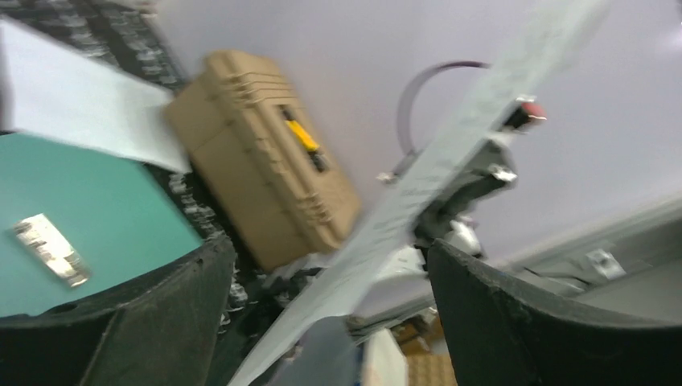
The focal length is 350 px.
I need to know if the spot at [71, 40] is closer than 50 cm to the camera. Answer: No.
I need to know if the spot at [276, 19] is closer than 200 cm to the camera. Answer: Yes.
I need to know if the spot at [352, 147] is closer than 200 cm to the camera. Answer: Yes.
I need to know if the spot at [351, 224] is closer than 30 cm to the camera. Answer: No.
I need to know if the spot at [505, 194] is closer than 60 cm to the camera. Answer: No.
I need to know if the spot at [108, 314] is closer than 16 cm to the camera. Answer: Yes.
